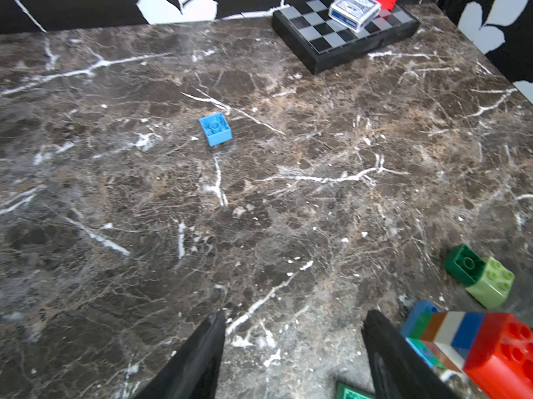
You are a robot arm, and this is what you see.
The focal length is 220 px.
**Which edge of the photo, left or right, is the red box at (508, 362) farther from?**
left

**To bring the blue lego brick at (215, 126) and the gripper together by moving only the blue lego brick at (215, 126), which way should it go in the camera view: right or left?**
right

